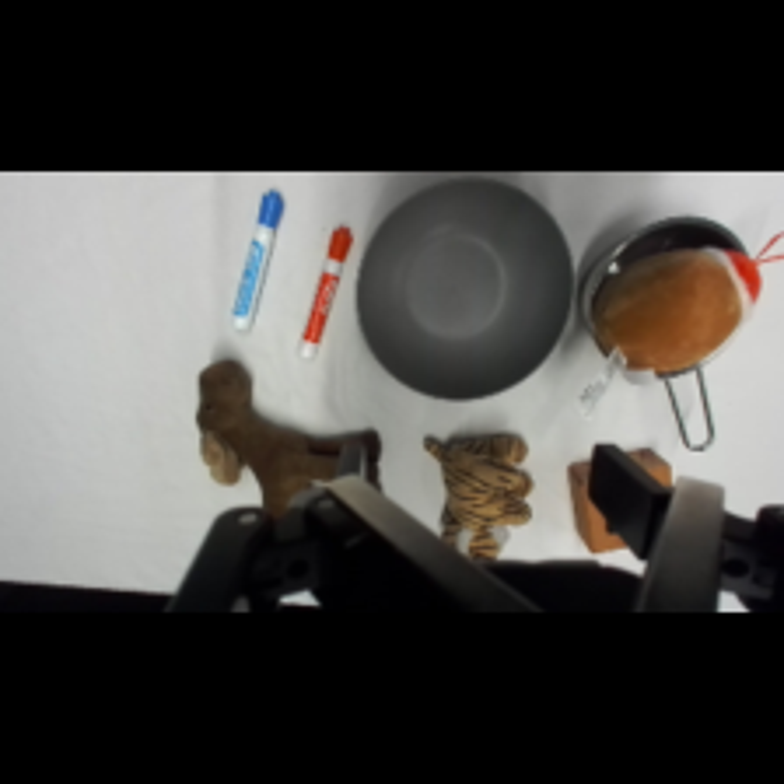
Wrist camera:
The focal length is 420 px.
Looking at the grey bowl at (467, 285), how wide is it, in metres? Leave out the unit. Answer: 0.179
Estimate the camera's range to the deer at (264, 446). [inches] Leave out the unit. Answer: 15.9
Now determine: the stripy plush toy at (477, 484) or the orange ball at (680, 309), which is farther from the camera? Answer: stripy plush toy
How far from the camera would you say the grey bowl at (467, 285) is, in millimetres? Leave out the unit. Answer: 395
